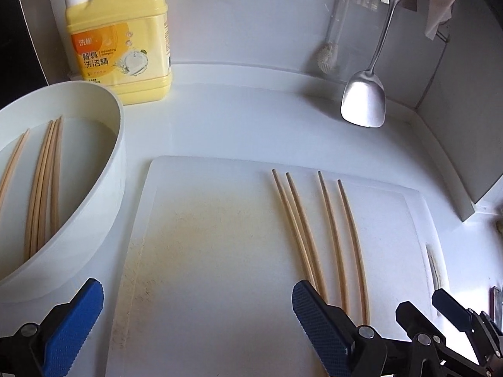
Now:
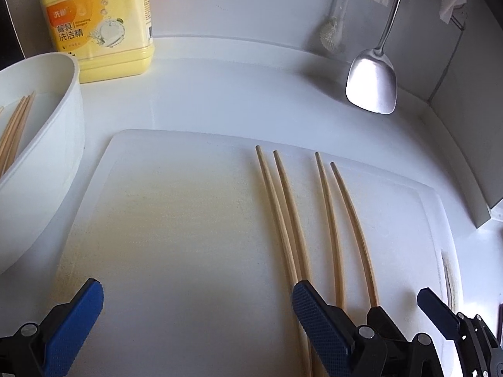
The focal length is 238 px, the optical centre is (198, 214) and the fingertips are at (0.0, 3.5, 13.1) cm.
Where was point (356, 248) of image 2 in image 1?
[352, 250]
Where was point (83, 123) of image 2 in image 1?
[124, 151]
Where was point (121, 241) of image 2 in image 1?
[176, 251]
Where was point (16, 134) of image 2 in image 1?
[55, 158]
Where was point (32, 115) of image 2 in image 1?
[66, 139]
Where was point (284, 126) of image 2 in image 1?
[291, 148]
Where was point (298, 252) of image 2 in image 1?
[312, 257]
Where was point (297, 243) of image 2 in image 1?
[310, 249]
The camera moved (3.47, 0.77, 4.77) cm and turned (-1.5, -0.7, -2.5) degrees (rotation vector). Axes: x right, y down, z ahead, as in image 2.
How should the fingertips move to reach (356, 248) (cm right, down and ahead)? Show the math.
Same point in image 1: (352, 250)
Lens distortion: too large to triangulate
Depth ≈ 15.1 cm
Right of the camera ≈ 12.1 cm
Down from the camera ≈ 2.6 cm
From the fingertips = (right, down, depth) − fingertips = (12.1, 2.6, 15.1) − (0.0, 3.5, 13.1) = (12.1, -0.9, 2.0) cm
Between the fingers? no
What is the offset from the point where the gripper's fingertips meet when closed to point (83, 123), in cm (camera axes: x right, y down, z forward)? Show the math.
Same point in image 1: (124, 151)
Lens distortion: too large to triangulate
Depth ≈ 19.4 cm
Right of the camera ≈ -10.8 cm
Down from the camera ≈ -8.6 cm
From the fingertips = (right, down, depth) − fingertips = (-10.8, -8.6, 19.4) − (0.0, 3.5, 13.1) = (-10.8, -12.1, 6.3) cm
Between the fingers? no
